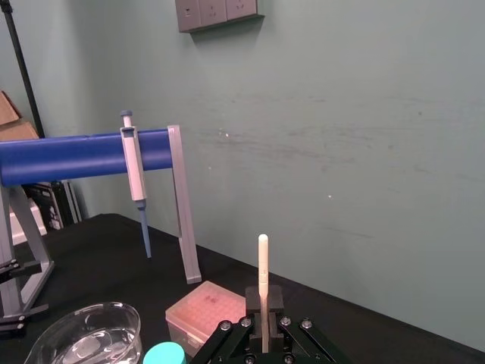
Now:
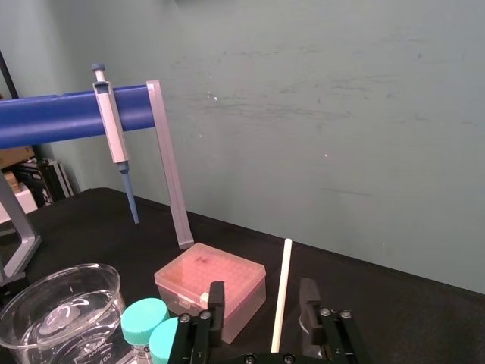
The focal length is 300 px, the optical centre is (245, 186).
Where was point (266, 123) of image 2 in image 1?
[274, 161]
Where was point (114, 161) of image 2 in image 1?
[134, 198]
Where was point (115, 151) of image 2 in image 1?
[135, 189]
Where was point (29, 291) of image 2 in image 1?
[56, 326]
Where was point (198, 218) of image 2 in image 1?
[205, 252]
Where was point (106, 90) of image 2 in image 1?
[132, 134]
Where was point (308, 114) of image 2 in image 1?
[314, 157]
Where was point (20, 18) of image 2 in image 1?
[48, 47]
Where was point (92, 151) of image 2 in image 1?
hidden
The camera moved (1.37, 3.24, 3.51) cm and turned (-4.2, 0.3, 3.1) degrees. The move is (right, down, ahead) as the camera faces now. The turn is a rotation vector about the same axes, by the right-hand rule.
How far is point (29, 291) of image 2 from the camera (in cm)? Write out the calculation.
Match in image 1: (56, 326)
Lens distortion: small
Corrected for the turn = (56, 326) rotated by (4.2, -0.3, -3.1) degrees = (67, 310)
Parallax in x = 67 - 29 = 38 px
Pixels from centre = 67 - 245 = -178 px
Depth = (focal length × move right - pixels from centre × move ahead) / parallax = (300 × 1.37 - (-178) × 3.51) / 38 = (411 - (-624.78)) / 38 = 1035.78 / 38 = 27.3 cm
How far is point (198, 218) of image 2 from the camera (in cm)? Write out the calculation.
Match in image 1: (205, 252)
Lens distortion: small
Corrected for the turn = (205, 252) rotated by (4.2, -0.3, -3.1) degrees = (207, 231)
Parallax in y = 231 - 218 = 13 px
Pixels from centre = 231 - 186 = 45 px
Depth = (focal length × move down - pixels from centre × move ahead) / parallax = (300 × 3.24 - 45 × 3.51) / 13 = (972 - 157.95) / 13 = 814.05 / 13 = 62.6 cm
